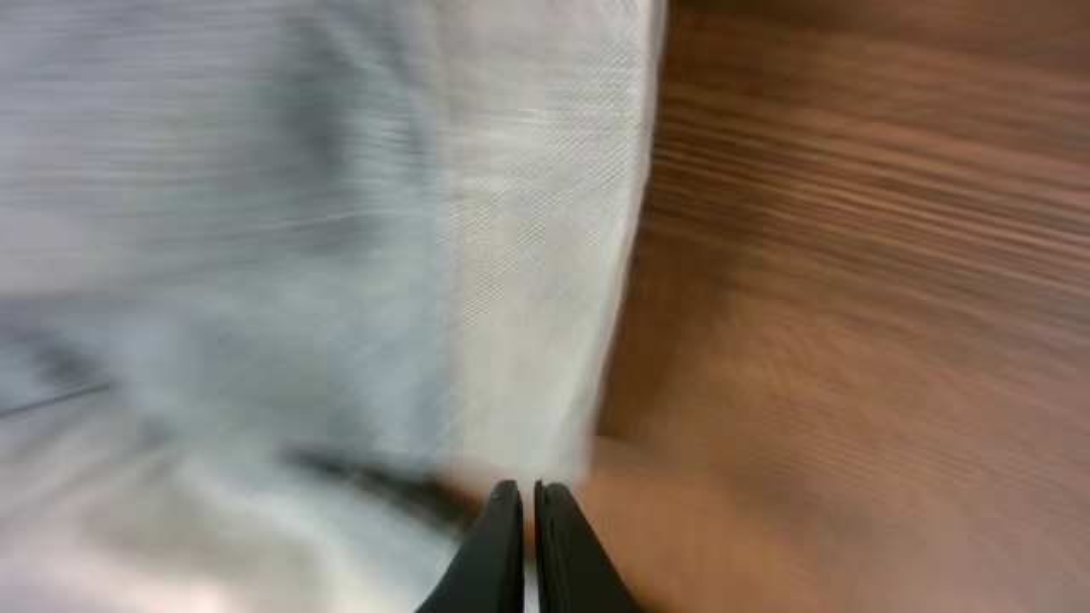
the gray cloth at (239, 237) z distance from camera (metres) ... 0.155
